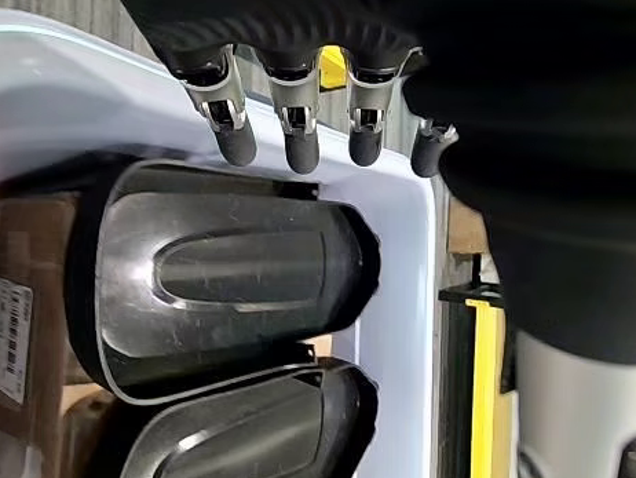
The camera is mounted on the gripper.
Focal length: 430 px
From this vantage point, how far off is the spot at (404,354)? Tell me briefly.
About 17.4 inches.

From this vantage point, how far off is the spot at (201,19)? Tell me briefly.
About 3.3 inches.

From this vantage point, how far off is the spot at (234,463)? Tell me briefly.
About 12.2 inches.

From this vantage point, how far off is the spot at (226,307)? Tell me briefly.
About 11.9 inches.

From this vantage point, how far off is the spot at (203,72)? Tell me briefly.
About 4.8 inches.

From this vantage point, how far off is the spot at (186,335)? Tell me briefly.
About 10.8 inches.

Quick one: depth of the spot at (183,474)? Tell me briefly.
11.0 inches or so.

